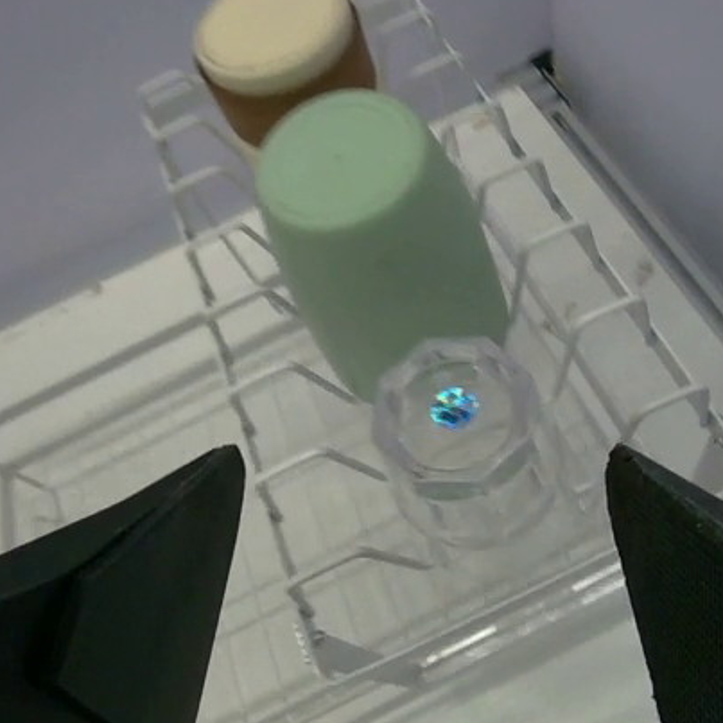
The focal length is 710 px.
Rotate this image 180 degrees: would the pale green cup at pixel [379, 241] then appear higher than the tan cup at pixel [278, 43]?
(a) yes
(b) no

a

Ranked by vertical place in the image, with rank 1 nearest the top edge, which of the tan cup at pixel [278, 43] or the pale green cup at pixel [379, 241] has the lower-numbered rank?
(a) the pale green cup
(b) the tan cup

b

